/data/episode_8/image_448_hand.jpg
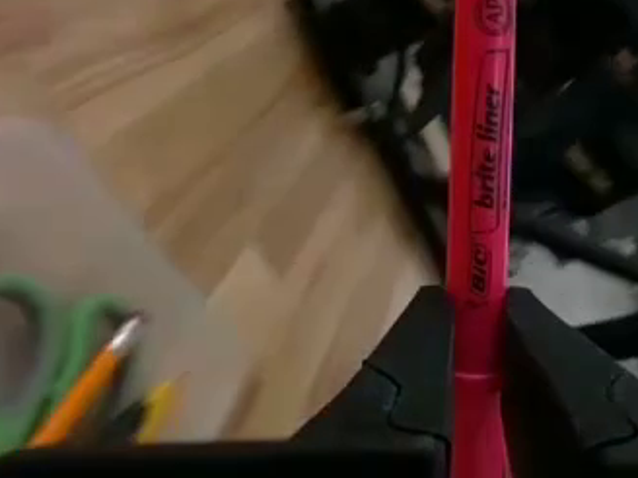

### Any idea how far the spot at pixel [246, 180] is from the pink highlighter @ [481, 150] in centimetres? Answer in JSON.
{"estimate_cm": 30.3}

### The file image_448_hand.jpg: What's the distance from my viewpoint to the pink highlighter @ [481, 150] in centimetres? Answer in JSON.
{"estimate_cm": 9.0}

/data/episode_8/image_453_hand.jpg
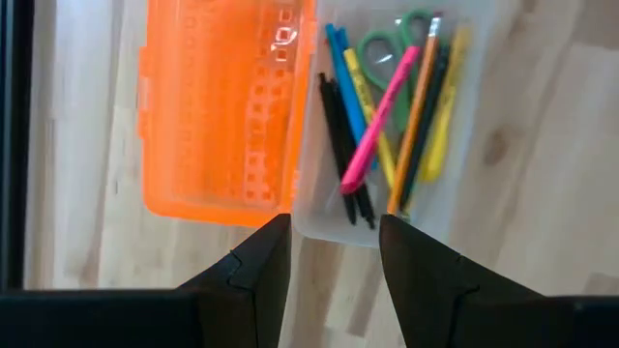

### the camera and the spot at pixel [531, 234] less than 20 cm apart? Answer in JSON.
{"estimate": false}

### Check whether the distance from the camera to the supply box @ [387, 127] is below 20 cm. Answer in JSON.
{"estimate": false}

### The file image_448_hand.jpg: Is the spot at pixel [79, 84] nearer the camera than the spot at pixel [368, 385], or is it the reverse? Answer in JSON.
{"estimate": "spot at pixel [368, 385]"}

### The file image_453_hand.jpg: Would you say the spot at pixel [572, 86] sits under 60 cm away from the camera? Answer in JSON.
{"estimate": true}

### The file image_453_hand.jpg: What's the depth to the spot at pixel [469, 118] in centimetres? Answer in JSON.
{"estimate_cm": 27.8}

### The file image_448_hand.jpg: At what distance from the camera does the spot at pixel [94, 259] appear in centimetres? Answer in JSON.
{"estimate_cm": 27.2}

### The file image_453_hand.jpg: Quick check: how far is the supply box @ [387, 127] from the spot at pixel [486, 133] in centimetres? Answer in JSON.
{"estimate_cm": 8.9}

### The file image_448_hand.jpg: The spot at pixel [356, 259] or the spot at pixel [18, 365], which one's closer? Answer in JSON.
{"estimate": "spot at pixel [18, 365]"}

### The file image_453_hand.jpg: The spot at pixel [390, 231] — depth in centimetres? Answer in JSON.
{"estimate_cm": 9.3}

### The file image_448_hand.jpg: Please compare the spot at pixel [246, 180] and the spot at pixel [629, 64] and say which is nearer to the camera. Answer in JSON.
{"estimate": "spot at pixel [629, 64]"}

